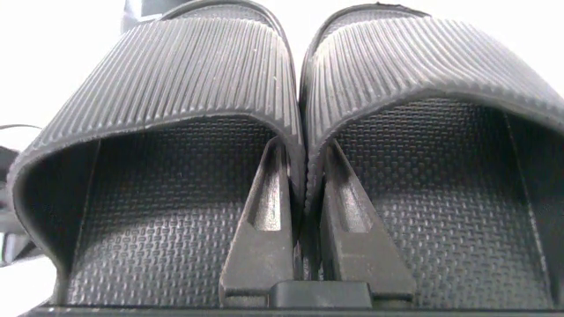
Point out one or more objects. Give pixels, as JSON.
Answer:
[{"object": "dark ribbed slippers", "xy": [177, 97]}]

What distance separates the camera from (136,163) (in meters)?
0.113

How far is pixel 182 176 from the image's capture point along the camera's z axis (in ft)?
0.374

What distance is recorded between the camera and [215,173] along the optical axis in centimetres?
11.6

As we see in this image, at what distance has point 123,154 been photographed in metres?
0.113

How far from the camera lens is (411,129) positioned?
0.117 meters

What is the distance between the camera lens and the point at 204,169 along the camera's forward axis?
0.116 meters
